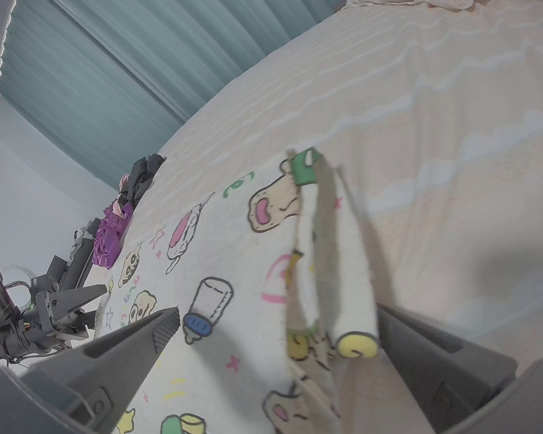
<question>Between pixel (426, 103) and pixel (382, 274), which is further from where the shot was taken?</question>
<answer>Pixel (426, 103) is the farther one.</answer>
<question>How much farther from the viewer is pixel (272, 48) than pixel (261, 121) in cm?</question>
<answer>Looks like 79.5 cm.</answer>
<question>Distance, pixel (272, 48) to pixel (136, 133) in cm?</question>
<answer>Approximately 144.2 cm.</answer>
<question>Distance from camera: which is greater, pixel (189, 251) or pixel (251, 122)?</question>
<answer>That would be pixel (251, 122).</answer>
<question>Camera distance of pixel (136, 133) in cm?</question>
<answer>About 154.6 cm from the camera.</answer>
